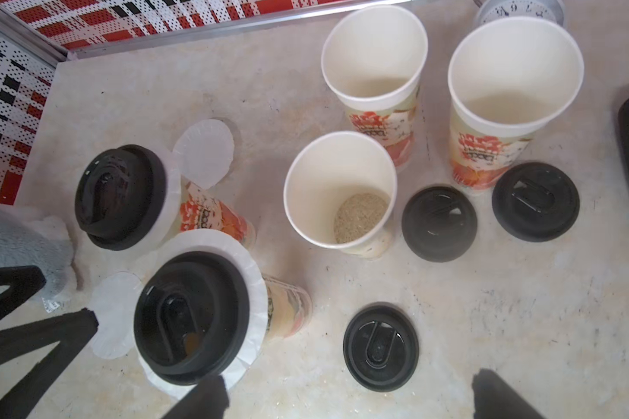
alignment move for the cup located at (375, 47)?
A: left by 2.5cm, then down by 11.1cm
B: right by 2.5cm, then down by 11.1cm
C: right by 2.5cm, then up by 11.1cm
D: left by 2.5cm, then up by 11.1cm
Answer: C
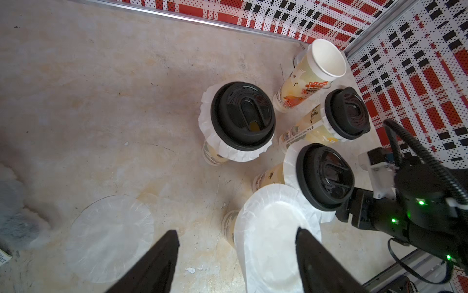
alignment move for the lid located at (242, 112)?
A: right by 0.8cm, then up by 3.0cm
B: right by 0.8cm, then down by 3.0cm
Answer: A
